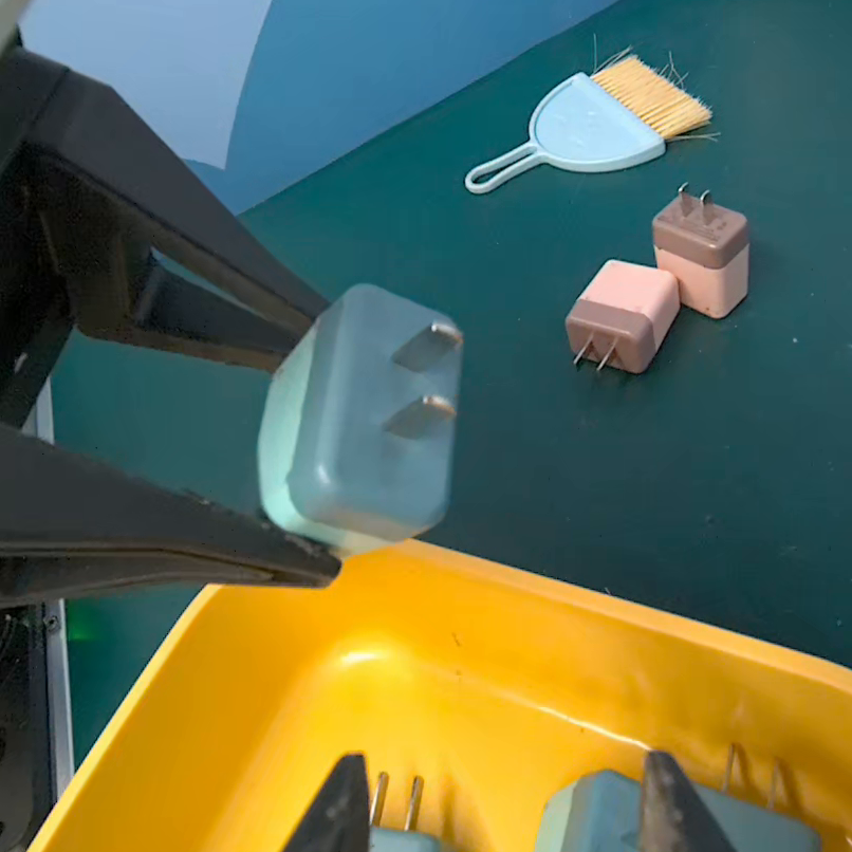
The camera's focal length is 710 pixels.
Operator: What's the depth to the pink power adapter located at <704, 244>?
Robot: Roughly 33 cm.
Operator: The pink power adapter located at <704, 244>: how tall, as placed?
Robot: Roughly 5 cm.
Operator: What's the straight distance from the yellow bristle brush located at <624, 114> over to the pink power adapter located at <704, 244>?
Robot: Roughly 20 cm.
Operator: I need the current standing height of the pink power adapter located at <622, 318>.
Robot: Roughly 3 cm.
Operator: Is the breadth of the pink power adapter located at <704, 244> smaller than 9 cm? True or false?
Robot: True.
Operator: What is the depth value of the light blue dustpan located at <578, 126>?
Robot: Roughly 51 cm.
